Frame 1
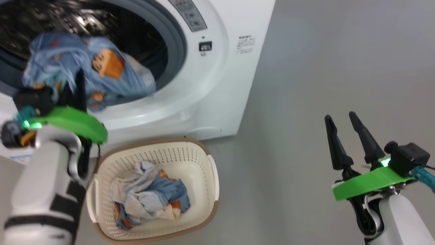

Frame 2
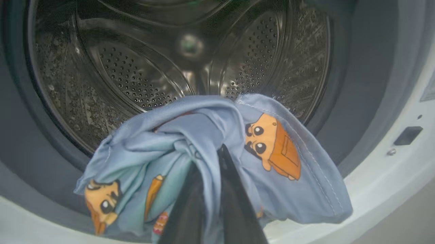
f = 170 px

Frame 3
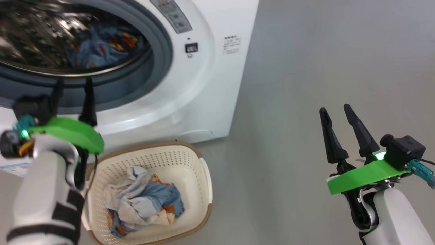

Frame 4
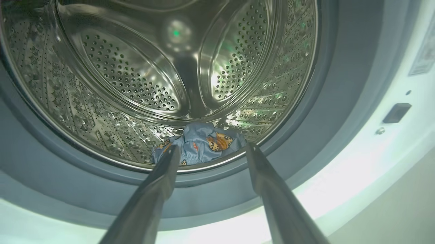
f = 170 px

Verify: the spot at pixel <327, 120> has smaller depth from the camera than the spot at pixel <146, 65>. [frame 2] Yes
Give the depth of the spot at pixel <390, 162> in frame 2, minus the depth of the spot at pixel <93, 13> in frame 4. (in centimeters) -13.6cm
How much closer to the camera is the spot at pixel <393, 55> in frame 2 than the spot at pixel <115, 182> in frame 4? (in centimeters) 9.9cm
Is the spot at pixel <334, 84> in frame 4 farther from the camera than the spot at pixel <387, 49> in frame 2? Yes
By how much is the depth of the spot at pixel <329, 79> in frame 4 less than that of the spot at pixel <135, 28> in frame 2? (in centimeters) 20.3cm
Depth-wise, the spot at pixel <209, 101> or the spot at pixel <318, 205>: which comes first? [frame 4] The spot at pixel <318, 205>
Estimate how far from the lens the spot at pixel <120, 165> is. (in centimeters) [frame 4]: 22.0cm
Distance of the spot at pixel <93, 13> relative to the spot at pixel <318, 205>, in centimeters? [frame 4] 49.7cm
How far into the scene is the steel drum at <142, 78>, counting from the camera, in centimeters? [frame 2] 39.3cm
